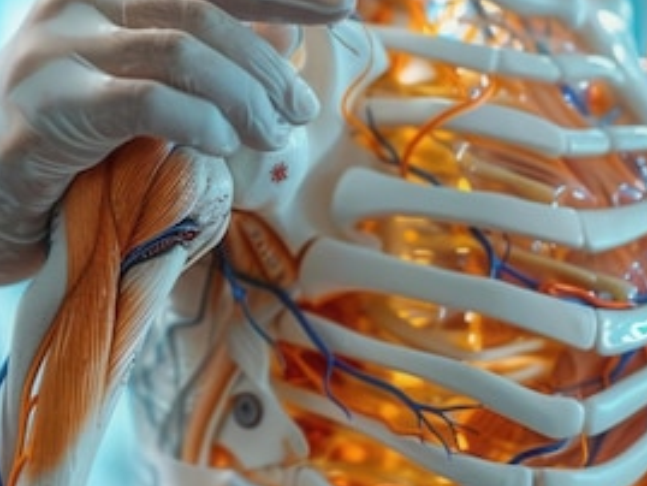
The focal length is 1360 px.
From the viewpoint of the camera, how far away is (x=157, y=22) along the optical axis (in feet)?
1.75

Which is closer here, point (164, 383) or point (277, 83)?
point (277, 83)

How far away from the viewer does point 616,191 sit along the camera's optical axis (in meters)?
0.65

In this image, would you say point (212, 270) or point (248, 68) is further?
point (212, 270)

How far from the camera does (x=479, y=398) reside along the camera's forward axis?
60 cm

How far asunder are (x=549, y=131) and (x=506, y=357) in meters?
0.10

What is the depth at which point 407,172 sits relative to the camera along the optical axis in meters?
0.62

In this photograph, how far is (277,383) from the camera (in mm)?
631

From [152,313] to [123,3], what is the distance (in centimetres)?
12

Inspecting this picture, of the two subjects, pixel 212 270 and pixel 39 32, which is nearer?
pixel 39 32

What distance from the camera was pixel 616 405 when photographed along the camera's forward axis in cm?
62

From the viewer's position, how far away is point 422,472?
0.62m

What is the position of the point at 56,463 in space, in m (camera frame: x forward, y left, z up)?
(0.50, 0.10, -0.08)

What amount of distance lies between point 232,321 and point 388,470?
0.10 metres

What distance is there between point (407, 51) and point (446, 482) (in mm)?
195

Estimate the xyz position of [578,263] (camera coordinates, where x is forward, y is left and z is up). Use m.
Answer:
(0.63, -0.11, -0.01)

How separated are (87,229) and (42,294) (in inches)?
1.2

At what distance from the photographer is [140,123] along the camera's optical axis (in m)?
0.51

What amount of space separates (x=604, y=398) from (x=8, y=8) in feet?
11.3

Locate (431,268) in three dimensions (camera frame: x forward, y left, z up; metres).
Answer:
(0.60, -0.05, -0.01)

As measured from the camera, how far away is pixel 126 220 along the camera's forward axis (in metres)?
0.53
